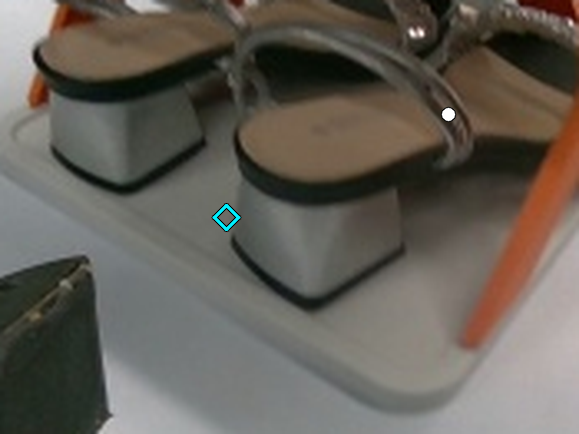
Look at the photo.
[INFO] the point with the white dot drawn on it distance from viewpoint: 24.0 centimetres
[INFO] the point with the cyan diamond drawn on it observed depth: 29.6 centimetres
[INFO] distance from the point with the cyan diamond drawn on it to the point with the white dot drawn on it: 10.3 centimetres
